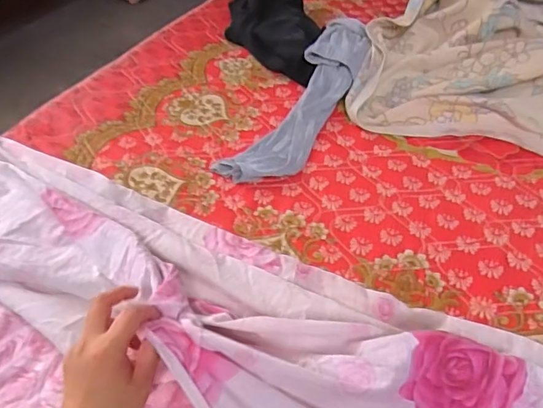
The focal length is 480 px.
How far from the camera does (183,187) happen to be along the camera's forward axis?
2.465 feet

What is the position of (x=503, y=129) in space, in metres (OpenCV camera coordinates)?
(0.410, -0.132, 0.845)

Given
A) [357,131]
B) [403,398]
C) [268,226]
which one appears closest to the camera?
[403,398]

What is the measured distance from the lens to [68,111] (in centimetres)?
90.4

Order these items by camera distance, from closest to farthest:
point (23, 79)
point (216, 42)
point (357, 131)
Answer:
point (357, 131), point (216, 42), point (23, 79)

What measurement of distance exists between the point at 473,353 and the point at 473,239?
0.762ft

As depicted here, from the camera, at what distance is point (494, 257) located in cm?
65.2

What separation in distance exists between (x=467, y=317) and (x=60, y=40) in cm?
218.3

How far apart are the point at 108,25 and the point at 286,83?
1682 millimetres

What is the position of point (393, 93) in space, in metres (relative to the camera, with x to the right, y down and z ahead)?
(0.236, -0.215, 0.927)

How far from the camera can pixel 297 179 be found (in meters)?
0.77

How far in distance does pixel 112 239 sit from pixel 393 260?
1.201 feet

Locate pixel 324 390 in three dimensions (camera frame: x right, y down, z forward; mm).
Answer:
(51, 182, 467)

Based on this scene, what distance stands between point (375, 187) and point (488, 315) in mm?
258

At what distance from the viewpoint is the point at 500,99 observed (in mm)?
834

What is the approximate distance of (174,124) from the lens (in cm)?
88.4

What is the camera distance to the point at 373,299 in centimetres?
57.7

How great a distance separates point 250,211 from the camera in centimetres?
71.6

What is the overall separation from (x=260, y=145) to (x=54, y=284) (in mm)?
383

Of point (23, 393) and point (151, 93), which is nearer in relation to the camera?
point (23, 393)

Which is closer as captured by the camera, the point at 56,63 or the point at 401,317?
the point at 401,317

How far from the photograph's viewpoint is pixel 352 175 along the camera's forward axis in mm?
783

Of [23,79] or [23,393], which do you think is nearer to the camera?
[23,393]
